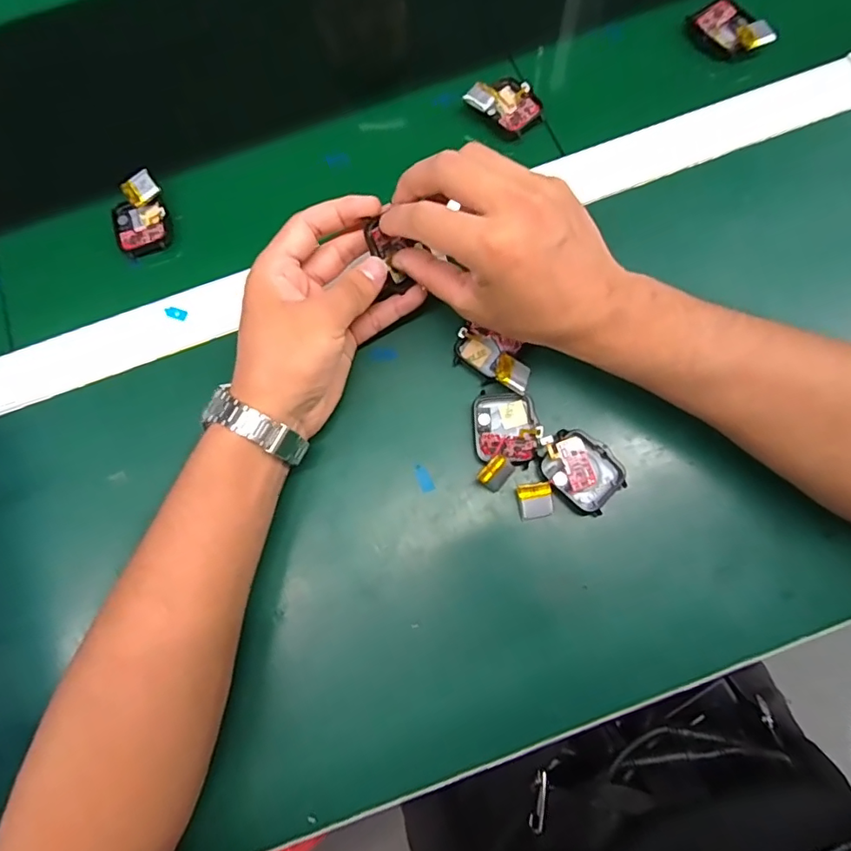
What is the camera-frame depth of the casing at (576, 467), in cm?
30.6
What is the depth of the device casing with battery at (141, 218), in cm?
36.7
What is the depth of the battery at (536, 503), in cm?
30.6
